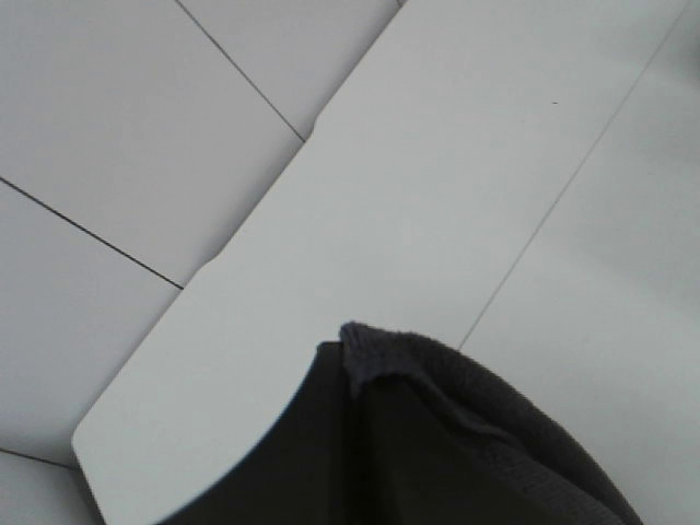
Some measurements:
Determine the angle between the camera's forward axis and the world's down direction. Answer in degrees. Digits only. 45
